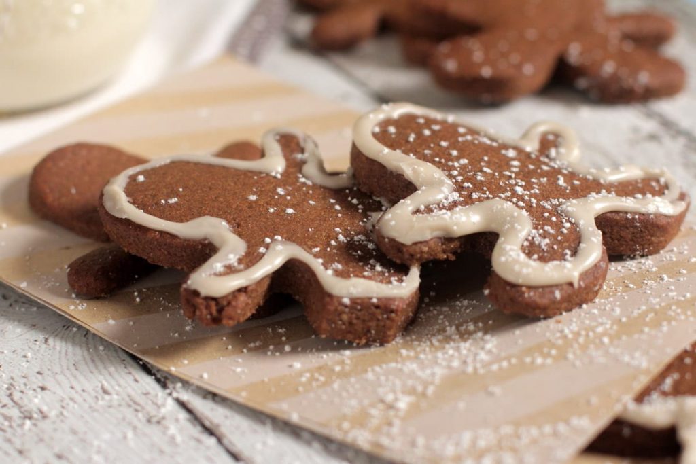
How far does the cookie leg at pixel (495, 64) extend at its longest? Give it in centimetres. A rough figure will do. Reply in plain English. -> The object referred to as the cookie leg at pixel (495, 64) is roughly 4 cm long.
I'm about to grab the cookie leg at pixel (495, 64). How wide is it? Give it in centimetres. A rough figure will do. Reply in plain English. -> The cookie leg at pixel (495, 64) measures 2 cm across.
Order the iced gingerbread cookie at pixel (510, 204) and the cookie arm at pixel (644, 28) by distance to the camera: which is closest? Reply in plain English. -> In the depth comparison of the iced gingerbread cookie at pixel (510, 204) and the cookie arm at pixel (644, 28), the closer one is the iced gingerbread cookie.
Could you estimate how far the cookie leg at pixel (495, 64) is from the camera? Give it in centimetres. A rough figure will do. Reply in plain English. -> From the viewpoint of this photo, the cookie leg at pixel (495, 64) is 35 cm away.
